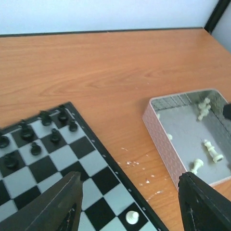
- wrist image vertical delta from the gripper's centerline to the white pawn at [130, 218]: down 0.15m
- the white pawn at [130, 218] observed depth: 0.24m
